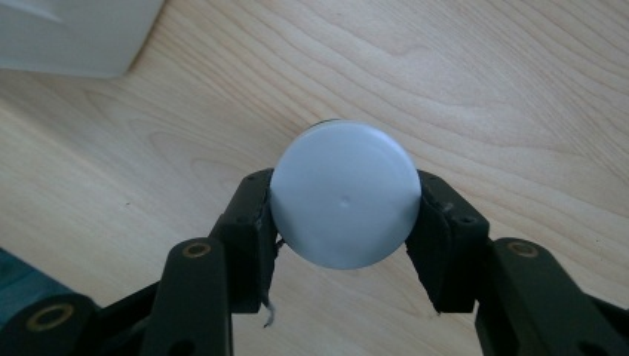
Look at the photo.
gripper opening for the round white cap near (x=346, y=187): 4cm
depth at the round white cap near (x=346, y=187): 9cm
